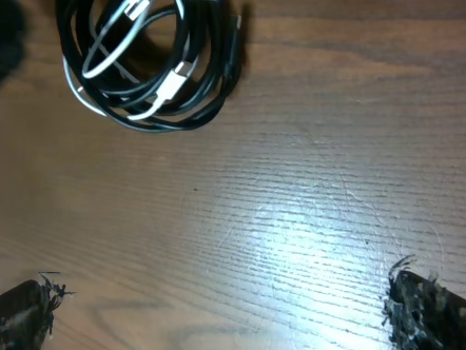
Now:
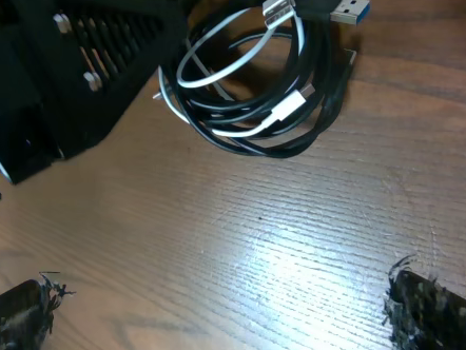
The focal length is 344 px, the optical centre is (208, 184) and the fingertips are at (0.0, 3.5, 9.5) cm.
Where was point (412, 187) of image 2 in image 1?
[319, 139]
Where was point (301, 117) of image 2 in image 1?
[202, 87]
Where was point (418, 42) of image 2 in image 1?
out of view
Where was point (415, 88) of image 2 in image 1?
[306, 43]
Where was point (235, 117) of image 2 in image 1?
[140, 95]
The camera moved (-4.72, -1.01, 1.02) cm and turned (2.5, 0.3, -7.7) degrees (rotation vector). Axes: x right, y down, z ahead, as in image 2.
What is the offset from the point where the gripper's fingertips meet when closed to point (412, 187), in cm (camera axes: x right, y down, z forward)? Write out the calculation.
In image 1: (319, 139)
Lens distortion: small
Corrected for the turn = (319, 139) rotated by (-2.5, -0.3, 7.7) degrees = (321, 169)
Disparity in x = 321 - 412 = -91 px
Pixels from centre = 321 - 208 = 113 px
Depth = (focal length * move right - pixels from centre * move ahead) / disparity = (344 * (-4.72) - 113 * 1.02) / (-91) = (-1623.68 - 115.26) / (-91) = -1738.94 / (-91) = 19.1 cm
Right of the camera ≈ 11.5 cm
Down from the camera ≈ 0.1 cm
Offset = (right, down, depth) - fingertips = (11.5, 0.1, 19.1) - (0.0, 3.5, 9.5) = (11.5, -3.4, 9.6) cm
Is that point where the fingertips would close? no
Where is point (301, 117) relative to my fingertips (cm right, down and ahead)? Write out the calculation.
In image 1: (202, 87)
Lens distortion: small
Corrected for the turn = (202, 87) rotated by (-2.5, -0.3, 7.7) degrees = (212, 103)
Disparity in x = 212 - 301 = -89 px
Pixels from centre = 212 - 208 = 4 px
Depth = (focal length * move right - pixels from centre * move ahead) / disparity = (344 * (-4.72) - 4 * 1.02) / (-89) = (-1623.68 - 4.08) / (-89) = -1627.76 / (-89) = 18.3 cm
Right of the camera = (x - centre x) * depth / focal length = (301 - 208) * 18.3 / 344 = 4.9 cm
Down from the camera = (y - centre y) * depth / focal length = (117 - 184) * 18.3 / 344 = -3.6 cm
Offset = (right, down, depth) - fingertips = (4.9, -3.6, 18.3) - (0.0, 3.5, 9.5) = (4.9, -7.1, 8.8) cm
Is that point where the fingertips would close? no
